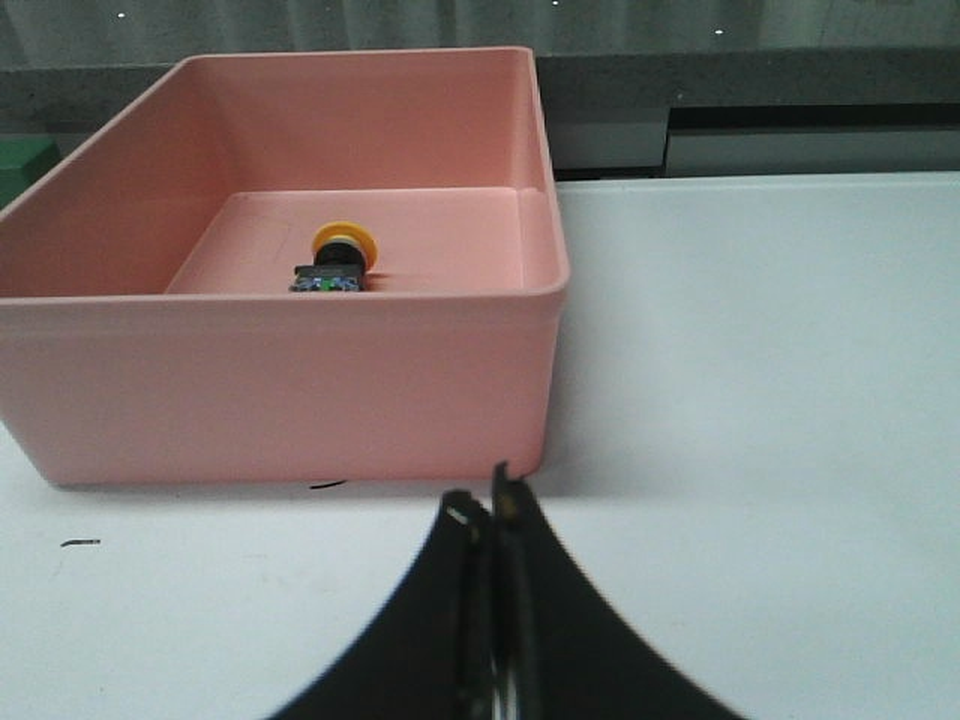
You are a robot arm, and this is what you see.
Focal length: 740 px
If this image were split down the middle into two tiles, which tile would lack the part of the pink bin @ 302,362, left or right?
Right
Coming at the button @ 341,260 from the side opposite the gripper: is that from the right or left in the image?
Left
